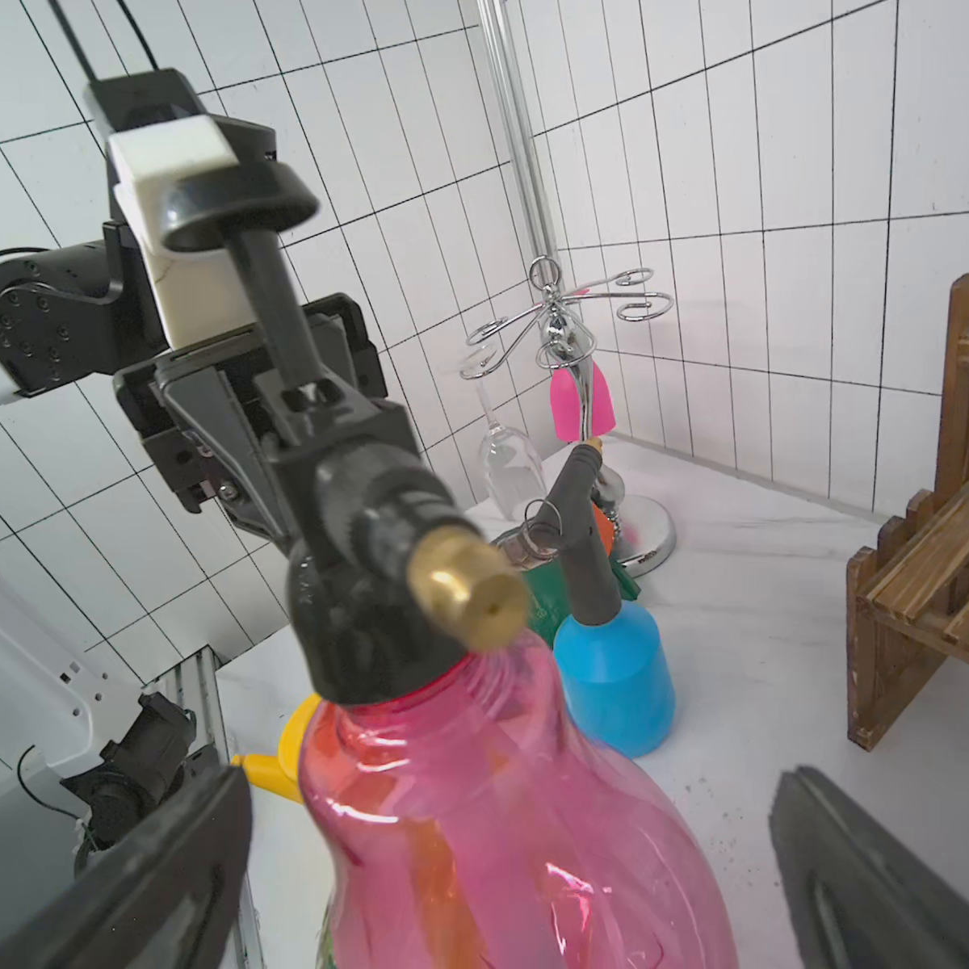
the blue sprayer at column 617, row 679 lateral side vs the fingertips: right
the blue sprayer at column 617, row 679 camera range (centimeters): 43
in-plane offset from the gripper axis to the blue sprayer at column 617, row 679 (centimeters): right: 8 / down: 23
